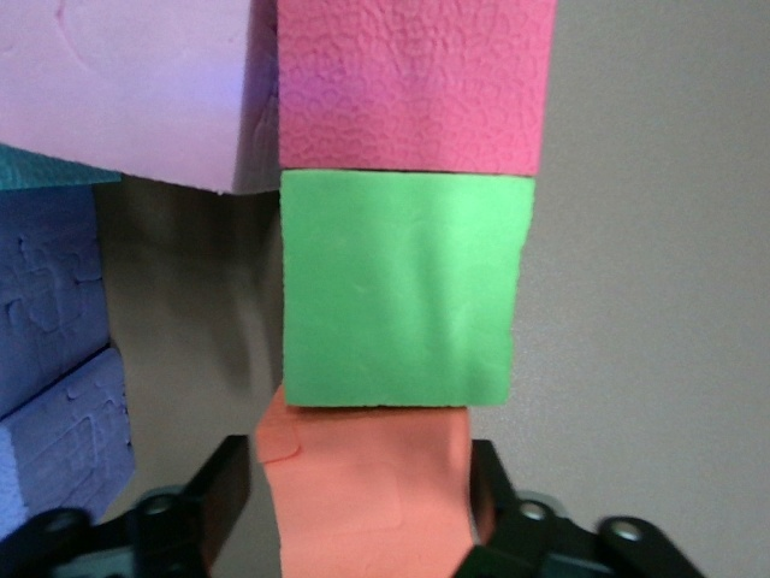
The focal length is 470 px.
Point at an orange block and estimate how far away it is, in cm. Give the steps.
Location: (361, 494)
Edges: (268, 482), (468, 482)
Size in the image = 468 - 268 = 200 px
Actual size ≈ 5.6 cm
Distance = focal length × actual size / size in the image = 470 × 5.6 / 200 = 13.2 cm
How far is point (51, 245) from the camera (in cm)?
14.4
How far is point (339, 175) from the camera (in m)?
0.11
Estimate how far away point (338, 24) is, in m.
0.10
